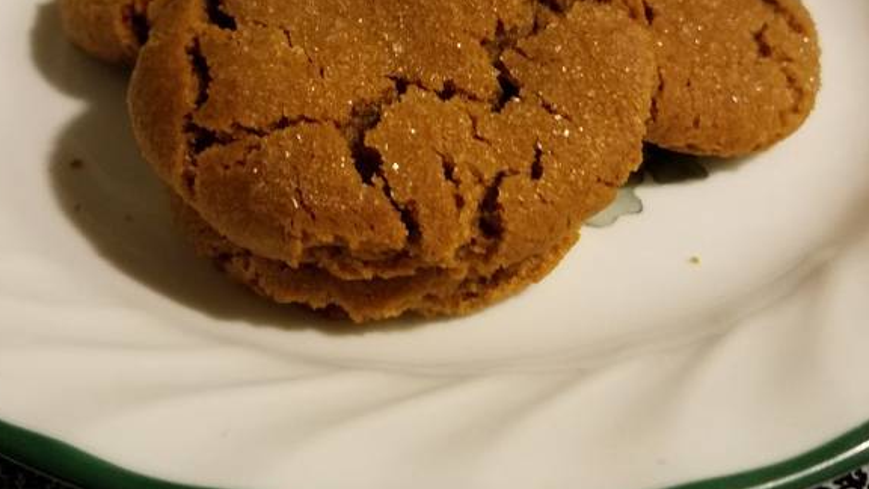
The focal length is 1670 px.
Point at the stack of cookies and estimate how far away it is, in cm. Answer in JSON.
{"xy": [415, 50], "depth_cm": 26.3}
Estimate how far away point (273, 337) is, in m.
0.260
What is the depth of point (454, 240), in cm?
25.0
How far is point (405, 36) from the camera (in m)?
0.264
